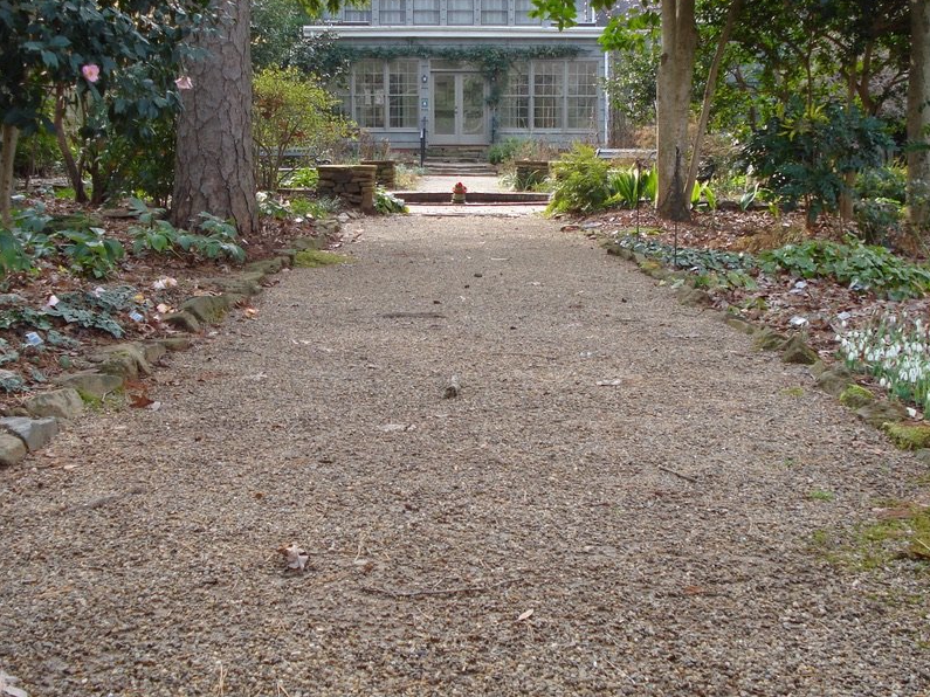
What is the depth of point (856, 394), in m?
4.180
